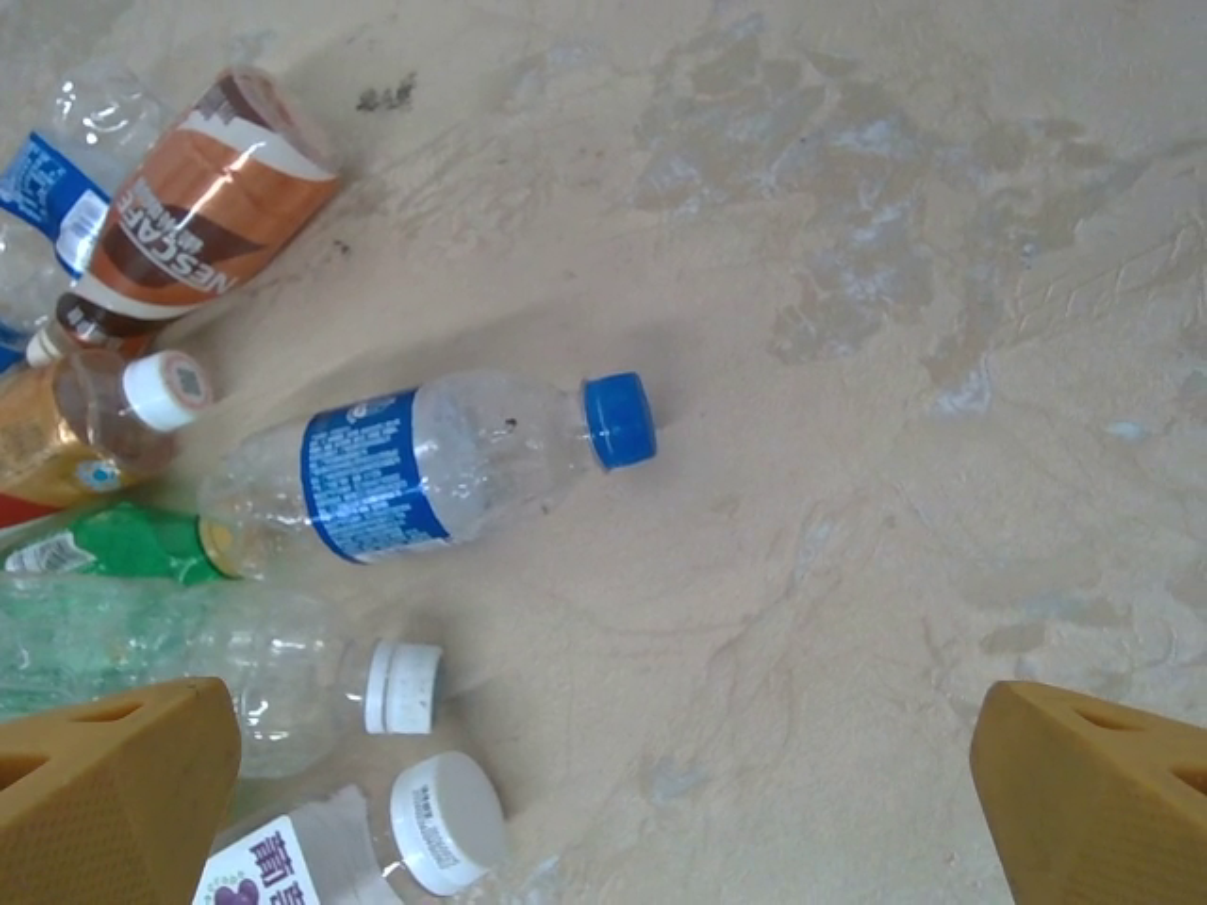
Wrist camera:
From the camera's viewpoint, the farther of the green bottle near (127, 538) and the blue-capped bottle near (438, 462) is the green bottle.
The breadth of the blue-capped bottle near (438, 462) is about 0.05 m.
Taking depth into account, the white cap near (446, 811) and the green bottle near (127, 538) are 0.17 m apart.
